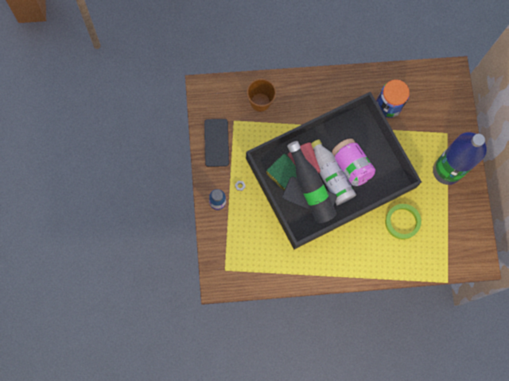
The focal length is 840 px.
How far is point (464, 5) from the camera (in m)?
3.387
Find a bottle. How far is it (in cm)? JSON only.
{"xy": [217, 199], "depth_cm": 230.4}
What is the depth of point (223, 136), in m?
2.437
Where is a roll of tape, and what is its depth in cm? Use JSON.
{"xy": [410, 210], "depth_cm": 239.5}
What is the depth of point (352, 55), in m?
3.322
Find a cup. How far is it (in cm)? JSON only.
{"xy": [261, 94], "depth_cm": 247.4}
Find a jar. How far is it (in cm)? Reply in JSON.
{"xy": [393, 98], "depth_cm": 236.2}
